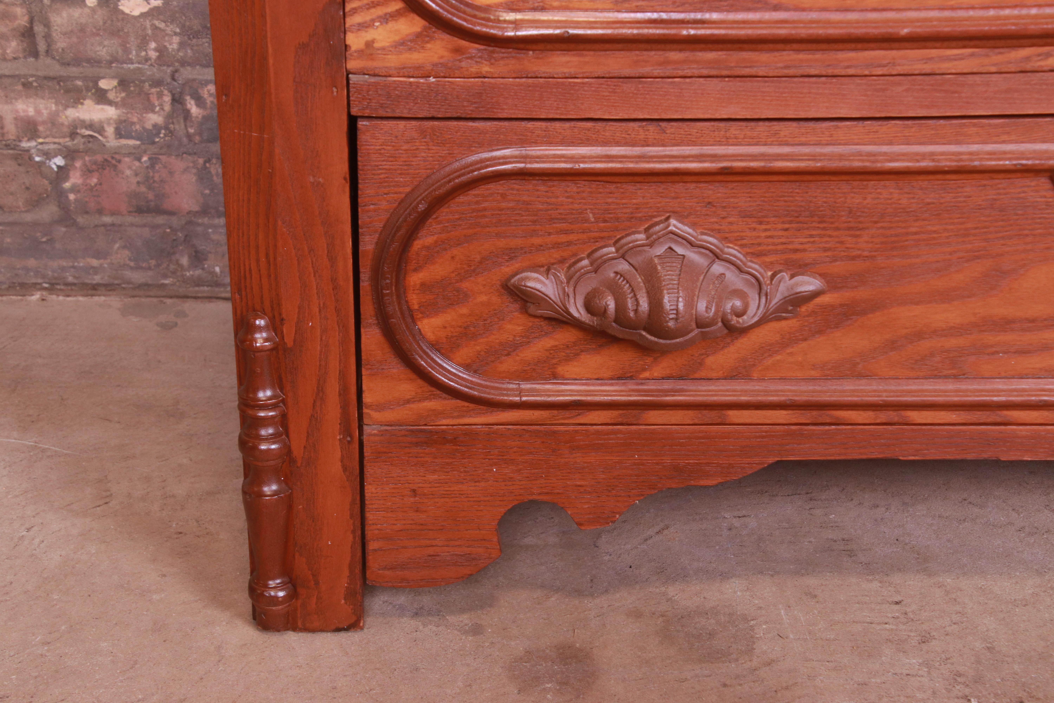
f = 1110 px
Operator: From where this photo was taken, how far away is the red brick at pixel (143, 186) (centimetres)?
Robot: 133.2 centimeters, roughly.
Operator: From where this photo was taken, how far away is the spot at pixel (1002, 587) (centimetres)?
Robot: 79.6 centimeters, roughly.
Operator: From where this photo was taken, how far away is the carved shell motif (centimetres)?
Robot: 66.8 centimeters, roughly.
Operator: From where this photo was taken, how far away is the turned wooden spindle (centimetres)?
Robot: 69.6 centimeters, roughly.
